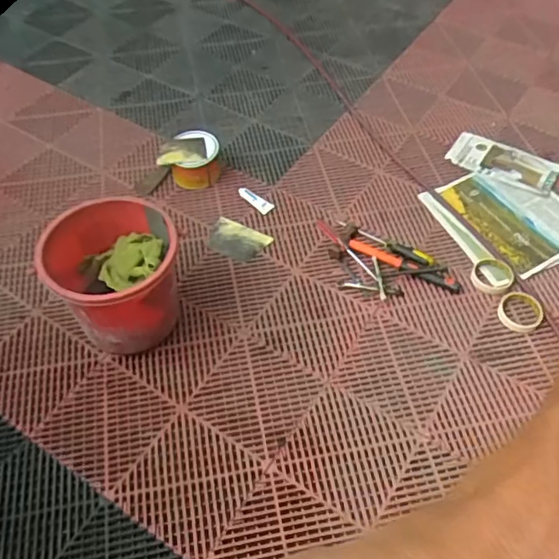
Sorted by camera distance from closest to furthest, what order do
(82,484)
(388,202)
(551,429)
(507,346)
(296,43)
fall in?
(551,429), (82,484), (507,346), (388,202), (296,43)

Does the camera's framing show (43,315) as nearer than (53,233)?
No

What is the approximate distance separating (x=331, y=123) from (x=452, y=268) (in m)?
0.641

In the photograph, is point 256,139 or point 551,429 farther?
point 256,139

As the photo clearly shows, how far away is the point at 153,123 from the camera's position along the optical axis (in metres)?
1.813

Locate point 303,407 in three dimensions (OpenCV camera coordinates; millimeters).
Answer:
(46, 244, 1074)

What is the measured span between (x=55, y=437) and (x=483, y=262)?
37.93 inches

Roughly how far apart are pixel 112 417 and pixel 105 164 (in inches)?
31.69

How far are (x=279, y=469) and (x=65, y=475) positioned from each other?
391 mm

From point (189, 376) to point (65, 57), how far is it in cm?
155.0

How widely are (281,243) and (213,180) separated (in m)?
0.286

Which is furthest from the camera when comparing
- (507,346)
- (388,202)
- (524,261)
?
(388,202)

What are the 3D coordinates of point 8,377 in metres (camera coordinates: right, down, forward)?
(-0.556, 0.202, 1.160)

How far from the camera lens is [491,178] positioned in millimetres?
1444

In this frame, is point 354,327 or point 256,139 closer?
point 354,327

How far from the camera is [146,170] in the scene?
158.5 centimetres

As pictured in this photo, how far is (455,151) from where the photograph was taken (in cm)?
151.5

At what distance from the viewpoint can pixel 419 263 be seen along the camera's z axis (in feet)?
4.129

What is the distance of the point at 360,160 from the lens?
60.21 inches

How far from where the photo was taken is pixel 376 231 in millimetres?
1341

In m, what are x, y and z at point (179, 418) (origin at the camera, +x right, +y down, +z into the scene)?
(-0.191, 0.266, 1.078)

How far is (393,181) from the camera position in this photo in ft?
4.826

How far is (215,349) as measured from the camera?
1169mm
